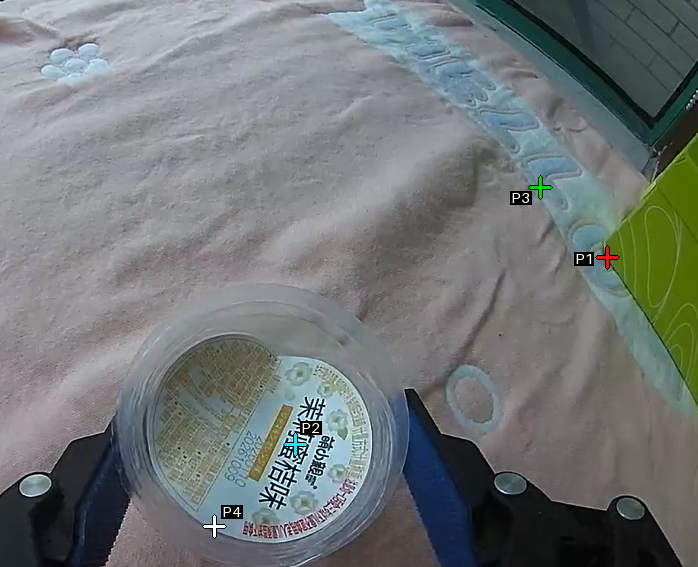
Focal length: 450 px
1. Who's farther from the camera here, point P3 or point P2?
point P3
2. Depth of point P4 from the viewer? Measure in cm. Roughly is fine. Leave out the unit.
9
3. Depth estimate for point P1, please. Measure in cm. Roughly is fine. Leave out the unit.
24
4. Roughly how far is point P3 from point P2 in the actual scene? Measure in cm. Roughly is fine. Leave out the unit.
22
